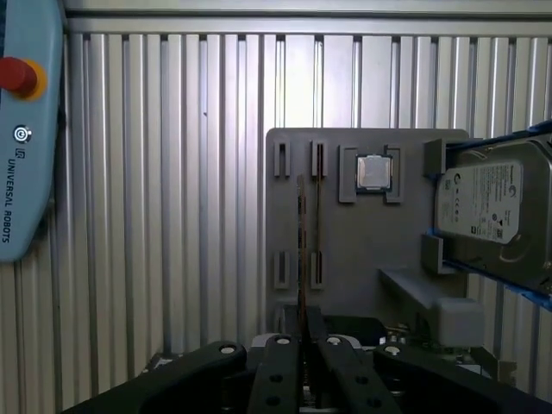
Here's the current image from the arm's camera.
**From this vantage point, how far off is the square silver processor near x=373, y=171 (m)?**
0.332 meters

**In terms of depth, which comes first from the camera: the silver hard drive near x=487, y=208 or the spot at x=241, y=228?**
The silver hard drive near x=487, y=208

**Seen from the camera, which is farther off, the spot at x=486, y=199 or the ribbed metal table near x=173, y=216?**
The ribbed metal table near x=173, y=216

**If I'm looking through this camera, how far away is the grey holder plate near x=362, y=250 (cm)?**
34.8 centimeters

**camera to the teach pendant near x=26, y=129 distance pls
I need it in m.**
0.310 meters

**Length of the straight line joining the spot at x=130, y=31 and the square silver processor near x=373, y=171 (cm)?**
28.1 centimeters

